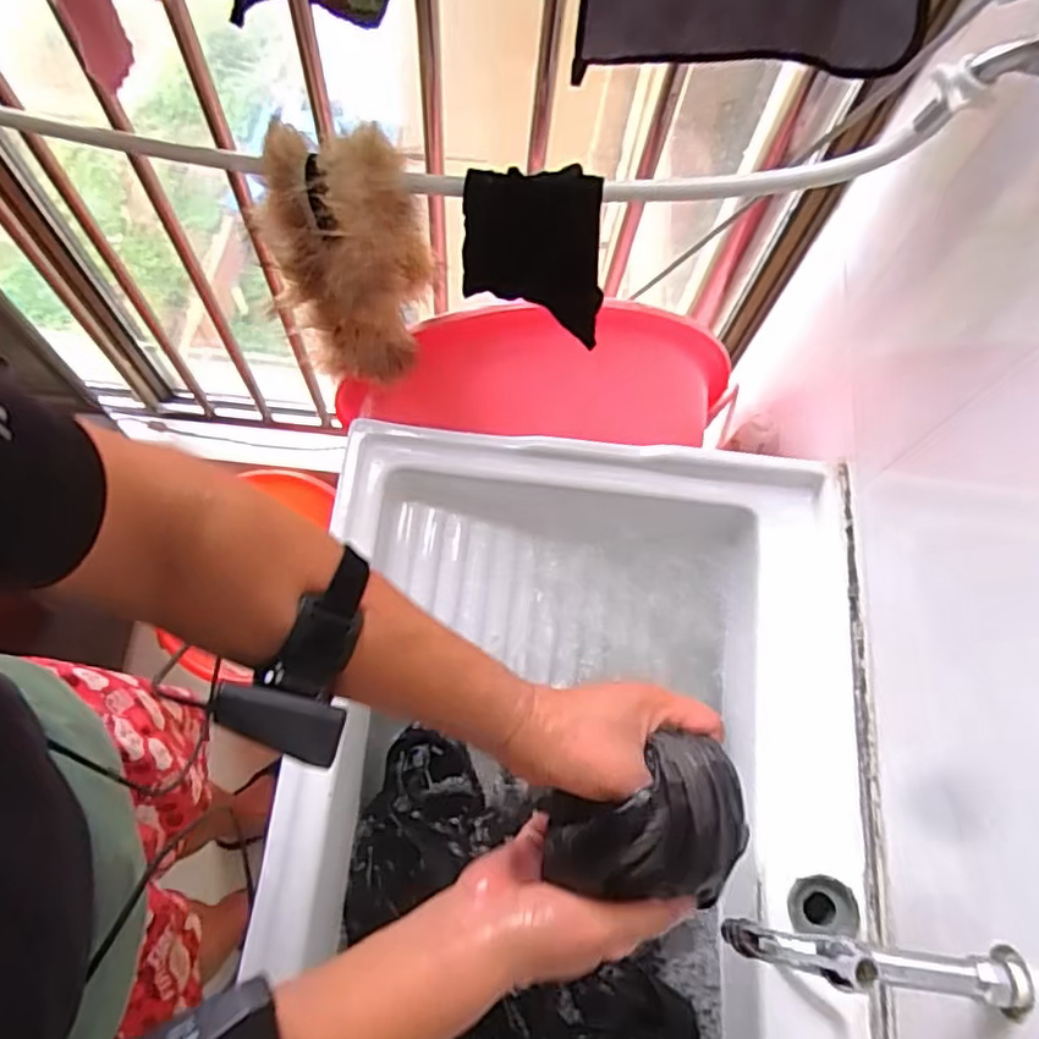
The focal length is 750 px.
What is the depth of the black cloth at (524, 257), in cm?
69.7
